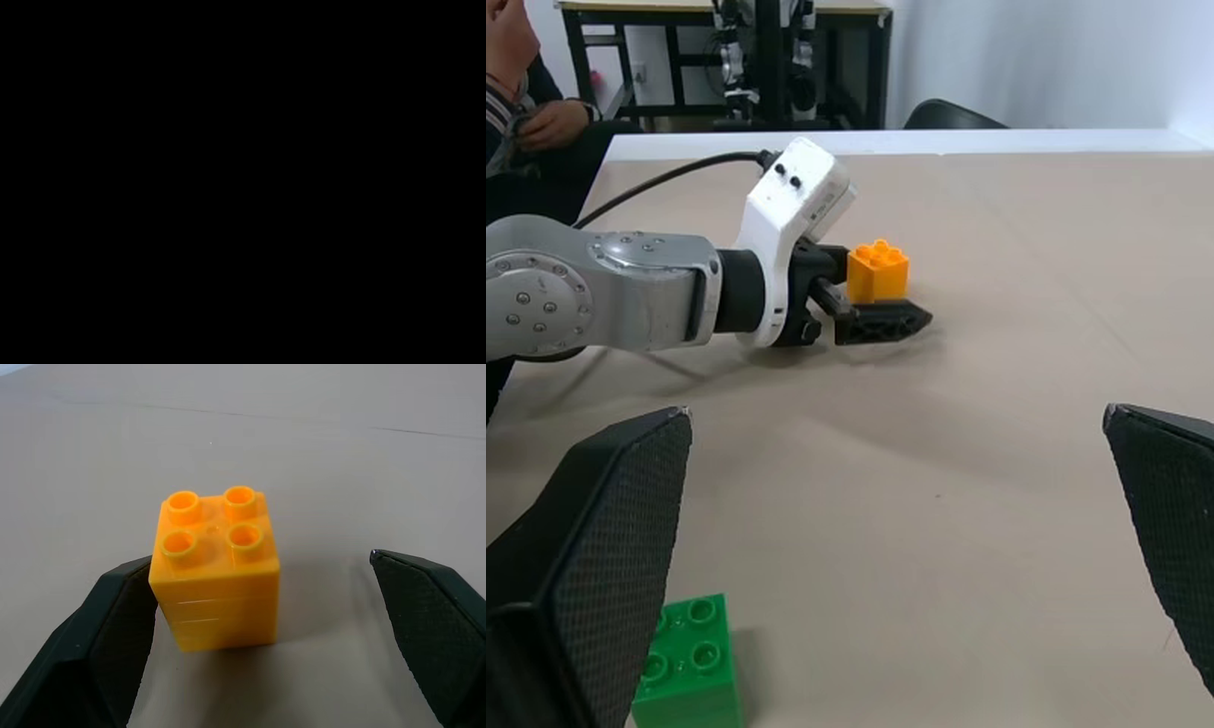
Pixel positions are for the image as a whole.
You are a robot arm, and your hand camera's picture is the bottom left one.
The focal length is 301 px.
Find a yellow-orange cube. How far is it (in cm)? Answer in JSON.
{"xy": [215, 567], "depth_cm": 7.1}
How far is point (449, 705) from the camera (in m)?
0.063
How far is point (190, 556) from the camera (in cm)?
7.0
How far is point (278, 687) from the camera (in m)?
0.087
